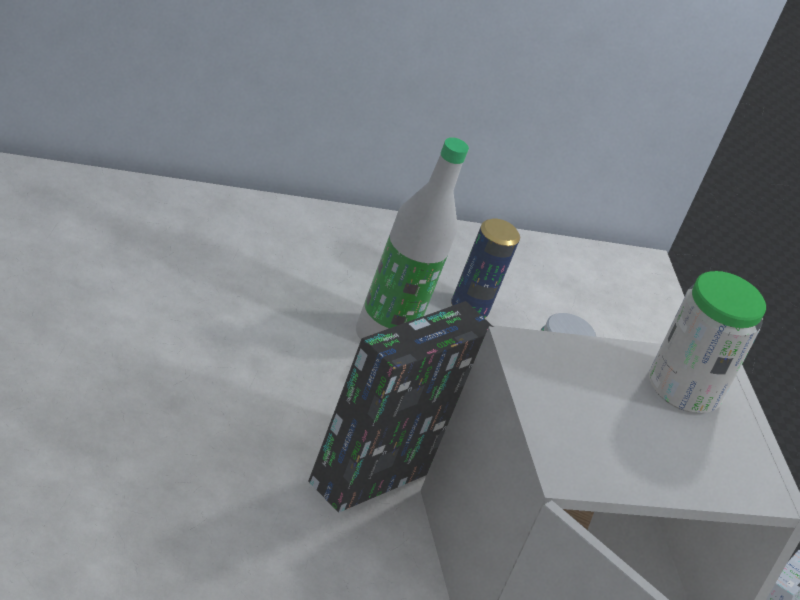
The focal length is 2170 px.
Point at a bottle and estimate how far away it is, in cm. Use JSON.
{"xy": [415, 248], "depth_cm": 262.6}
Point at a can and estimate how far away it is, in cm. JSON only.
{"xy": [487, 265], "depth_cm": 277.5}
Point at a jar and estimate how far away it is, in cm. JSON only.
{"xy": [707, 342], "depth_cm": 231.9}
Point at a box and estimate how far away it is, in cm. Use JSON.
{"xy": [397, 405], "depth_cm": 240.2}
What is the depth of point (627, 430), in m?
2.325
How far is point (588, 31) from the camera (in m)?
2.848
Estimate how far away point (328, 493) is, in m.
2.477
